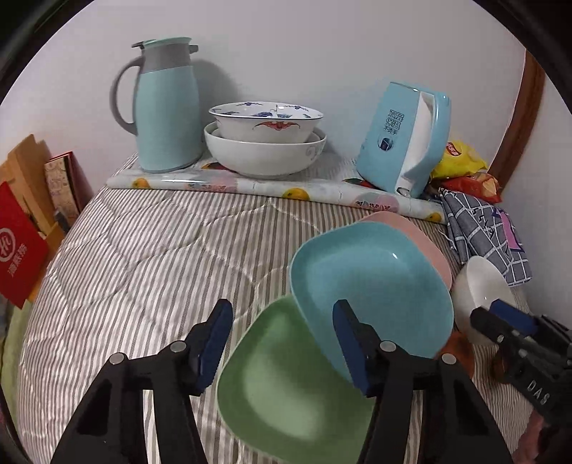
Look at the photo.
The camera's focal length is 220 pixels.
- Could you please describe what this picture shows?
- Black gripper fingers reach over a table with a striped cover, which holds plates, bowls, a jug and other kitchen items.
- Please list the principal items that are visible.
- Plates, bowls, jug, kettle, packets, folded cloth
- Looking at this photo, what's the depth of the rolled printed sheet at (271, 188)?
- 29.9 cm.
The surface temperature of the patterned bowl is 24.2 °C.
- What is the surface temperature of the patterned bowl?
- 24.2 °C
- In this picture, how far from the camera is the blue kettle at (408, 142)?
- 27.4 cm.
- Which is nearer to the camera, would you say: the blue plate at (371, 281) or the pink plate at (414, 232)?
- The blue plate.
